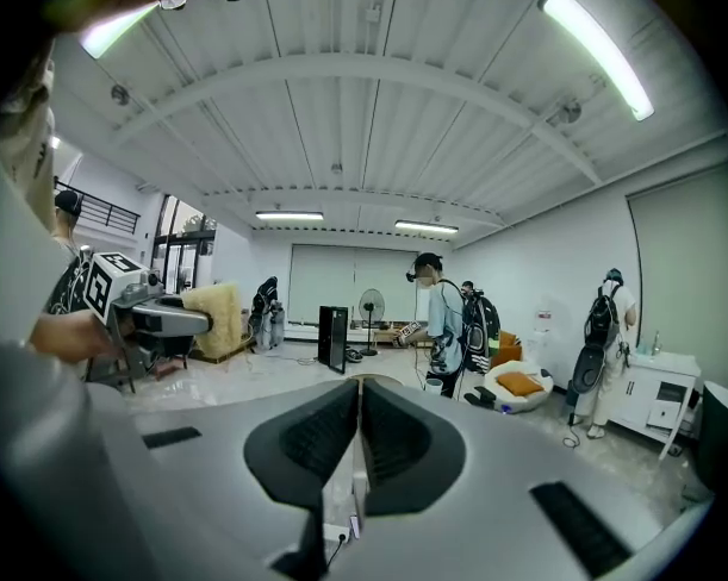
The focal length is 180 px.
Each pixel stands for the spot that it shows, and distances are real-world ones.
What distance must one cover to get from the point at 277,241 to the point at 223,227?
1.91m

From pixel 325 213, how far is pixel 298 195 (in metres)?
1.00

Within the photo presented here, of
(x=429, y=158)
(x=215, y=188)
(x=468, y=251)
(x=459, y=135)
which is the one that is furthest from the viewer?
(x=468, y=251)

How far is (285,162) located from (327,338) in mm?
2787

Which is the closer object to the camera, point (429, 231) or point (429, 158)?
point (429, 158)

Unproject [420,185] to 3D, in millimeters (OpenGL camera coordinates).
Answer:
(824, 1565, -2377)

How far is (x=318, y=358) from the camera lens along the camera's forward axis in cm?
323.8

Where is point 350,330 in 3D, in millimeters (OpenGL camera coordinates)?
(-348, -1057, -4678)

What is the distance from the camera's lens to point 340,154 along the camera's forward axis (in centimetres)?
184.5

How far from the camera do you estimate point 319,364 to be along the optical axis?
3081mm

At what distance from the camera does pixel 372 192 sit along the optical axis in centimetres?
269.6

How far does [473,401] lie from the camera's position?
56.9cm

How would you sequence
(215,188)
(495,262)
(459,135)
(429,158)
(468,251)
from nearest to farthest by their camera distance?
(459,135)
(429,158)
(215,188)
(495,262)
(468,251)

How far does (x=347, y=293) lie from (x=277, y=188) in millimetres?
3027

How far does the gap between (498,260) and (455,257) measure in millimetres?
1611

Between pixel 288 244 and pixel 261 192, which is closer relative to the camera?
pixel 261 192

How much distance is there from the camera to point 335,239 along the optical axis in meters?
4.71

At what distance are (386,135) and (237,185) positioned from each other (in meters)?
2.42

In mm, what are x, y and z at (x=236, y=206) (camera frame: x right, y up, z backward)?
(-2635, 1736, -3077)

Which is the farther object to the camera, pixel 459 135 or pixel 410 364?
pixel 410 364

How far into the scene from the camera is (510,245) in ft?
9.36

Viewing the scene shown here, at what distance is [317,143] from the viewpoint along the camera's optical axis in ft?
5.43

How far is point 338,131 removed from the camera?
1.50 m
